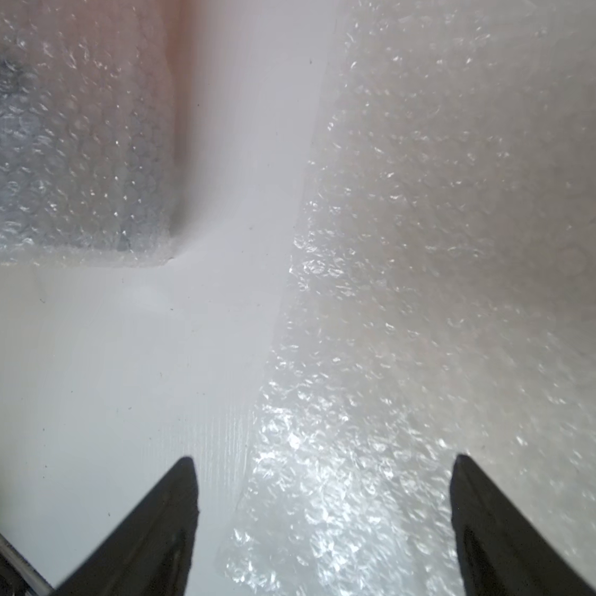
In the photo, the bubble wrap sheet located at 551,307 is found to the right of the gripper.
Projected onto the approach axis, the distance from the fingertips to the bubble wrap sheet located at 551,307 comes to 63 millimetres.
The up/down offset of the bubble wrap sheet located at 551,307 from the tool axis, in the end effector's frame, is 12 millimetres up.
